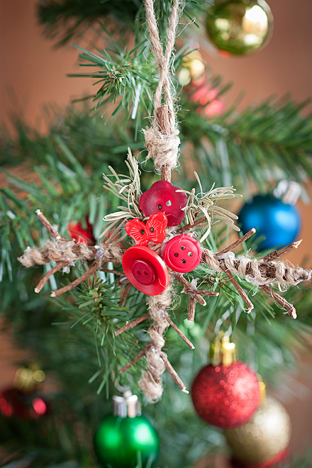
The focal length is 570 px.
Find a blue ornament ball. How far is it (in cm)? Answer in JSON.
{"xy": [270, 221], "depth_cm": 33.6}
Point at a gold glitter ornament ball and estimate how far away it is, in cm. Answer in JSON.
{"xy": [261, 434], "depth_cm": 37.1}
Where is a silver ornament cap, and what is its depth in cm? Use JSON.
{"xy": [126, 405], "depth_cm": 31.3}
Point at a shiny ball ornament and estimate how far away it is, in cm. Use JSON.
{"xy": [225, 394], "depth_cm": 30.3}
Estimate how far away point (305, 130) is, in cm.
34.4
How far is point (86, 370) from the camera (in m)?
0.381
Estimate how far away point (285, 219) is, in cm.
33.9
